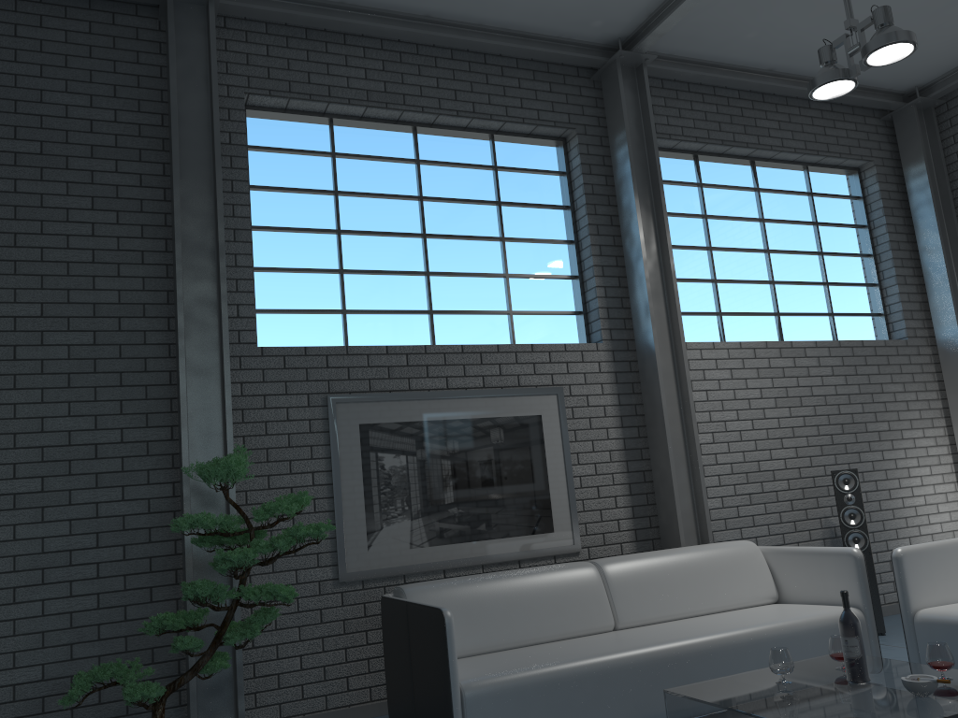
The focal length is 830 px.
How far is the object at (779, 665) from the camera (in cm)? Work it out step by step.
Endpoints: (781, 647), (781, 682)
Physical span ≈ 12.9 cm
Apparent span = 682 - 647 = 35 px
Distance = focal length * physical span / apparent span = 830 * 12.9 / 35 = 305.9 cm
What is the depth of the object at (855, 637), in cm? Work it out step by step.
Endpoints: (843, 589), (859, 684)
Physical span ≈ 34.4 cm
Apparent span = sqrt((859 - 843)^2 + (684 - 589)^2) = 96 px
Distance = focal length * physical span / apparent span = 830 * 34.4 / 96 = 297.4 cm
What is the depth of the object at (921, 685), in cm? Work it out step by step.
Endpoints: (901, 683), (938, 683)
Physical span ≈ 11.8 cm
Apparent span = 938 - 901 = 37 px
Distance = focal length * physical span / apparent span = 830 * 11.8 / 37 = 264.7 cm
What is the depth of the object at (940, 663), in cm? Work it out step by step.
Endpoints: (941, 642), (941, 681)
Physical span ≈ 13.7 cm
Apparent span = 681 - 642 = 39 px
Distance = focal length * physical span / apparent span = 830 * 13.7 / 39 = 291.6 cm
